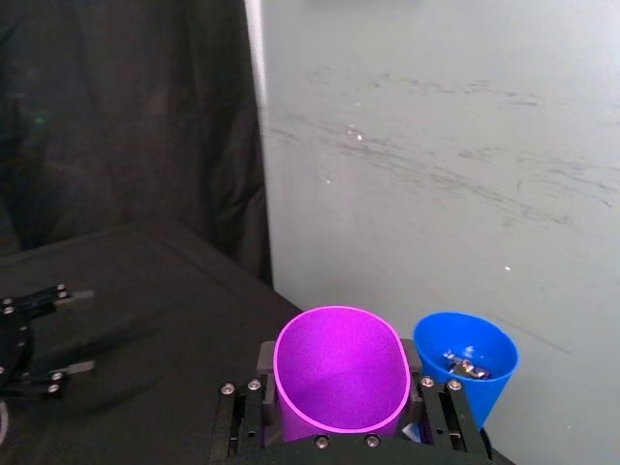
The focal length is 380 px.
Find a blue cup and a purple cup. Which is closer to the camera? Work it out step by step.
Blue cup: at (472, 338), depth ≈ 26.3 cm
Purple cup: at (341, 368), depth ≈ 17.0 cm
Compare the depths: 17.0 < 26.3
Closer: purple cup
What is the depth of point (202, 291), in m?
0.588
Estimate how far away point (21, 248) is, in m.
0.683
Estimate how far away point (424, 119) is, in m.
0.607
